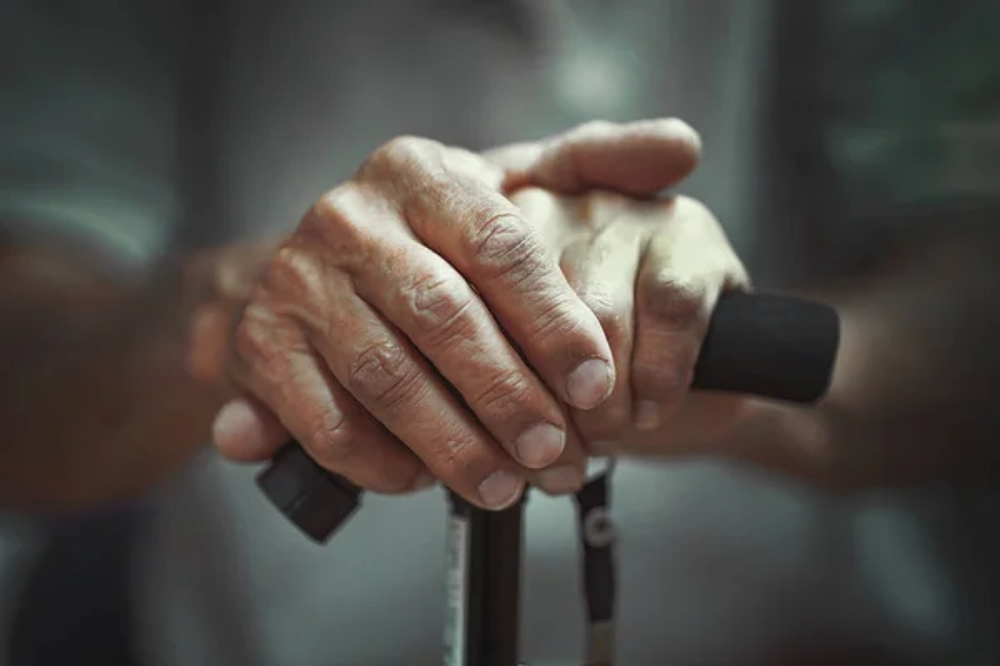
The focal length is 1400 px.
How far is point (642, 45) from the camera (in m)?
0.449
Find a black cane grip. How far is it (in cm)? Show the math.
Location: (727, 363)
Edge pixels: (277, 503), (837, 328)
Size in pixels = sqrt((837 - 277)^2 + (503 - 328)^2) = 587 px
Real size ≈ 13.0 cm
Distance from the camera = focal length * real size / size in pixels = 1400 * 13.0 / 587 = 31.0 cm
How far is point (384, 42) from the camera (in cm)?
44.2
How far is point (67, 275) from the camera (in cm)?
43.1
